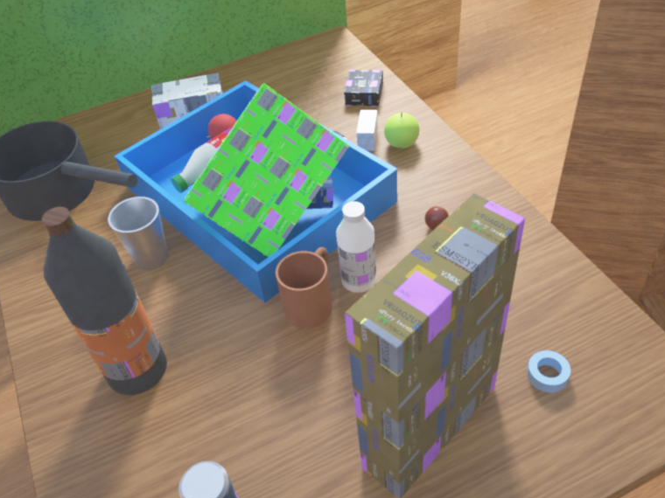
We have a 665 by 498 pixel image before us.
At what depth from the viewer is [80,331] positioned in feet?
2.781

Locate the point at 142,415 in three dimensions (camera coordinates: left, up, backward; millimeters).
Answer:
(260, -228, -928)

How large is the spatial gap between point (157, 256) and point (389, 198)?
395 mm

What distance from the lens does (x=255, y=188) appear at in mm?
1031

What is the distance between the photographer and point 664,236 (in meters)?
1.825

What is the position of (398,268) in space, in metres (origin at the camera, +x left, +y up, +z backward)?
(-0.063, -0.019, -0.645)

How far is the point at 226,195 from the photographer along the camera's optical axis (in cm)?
102.4

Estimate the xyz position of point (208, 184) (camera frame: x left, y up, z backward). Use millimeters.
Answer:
(186, 96, -1017)

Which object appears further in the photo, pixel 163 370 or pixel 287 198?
pixel 287 198

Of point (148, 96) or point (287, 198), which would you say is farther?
point (148, 96)

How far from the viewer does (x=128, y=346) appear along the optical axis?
2.881ft

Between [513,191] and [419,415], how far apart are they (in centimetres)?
56.5

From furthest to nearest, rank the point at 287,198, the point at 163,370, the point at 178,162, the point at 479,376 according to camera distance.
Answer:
1. the point at 178,162
2. the point at 287,198
3. the point at 163,370
4. the point at 479,376

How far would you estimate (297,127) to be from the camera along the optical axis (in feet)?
3.373

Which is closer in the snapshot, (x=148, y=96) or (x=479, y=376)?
(x=479, y=376)

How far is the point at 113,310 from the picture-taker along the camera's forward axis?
0.827 meters

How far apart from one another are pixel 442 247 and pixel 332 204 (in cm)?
48.2

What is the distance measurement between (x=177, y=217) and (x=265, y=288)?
22.1 centimetres

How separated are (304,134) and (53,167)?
0.566 metres

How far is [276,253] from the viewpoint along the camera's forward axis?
3.310ft

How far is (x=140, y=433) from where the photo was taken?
90.9 cm

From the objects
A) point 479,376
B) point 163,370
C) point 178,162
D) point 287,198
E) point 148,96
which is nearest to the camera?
point 479,376

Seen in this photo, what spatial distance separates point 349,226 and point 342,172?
29.3 cm
